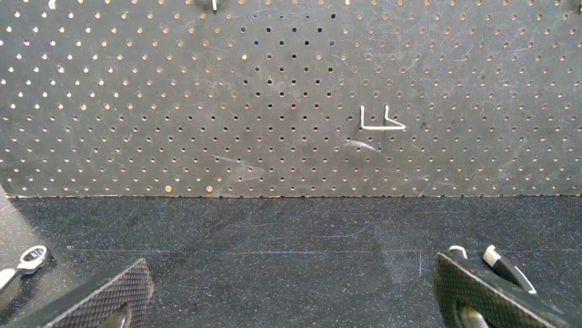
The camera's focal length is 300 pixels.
In this shot, the vertical image direction of the wrench at [35, 258] with respect to the perforated pegboard at [173, 99] is down.
The horizontal direction the wrench at [35, 258] must move in the image to reach the perforated pegboard at [173, 99] is right.
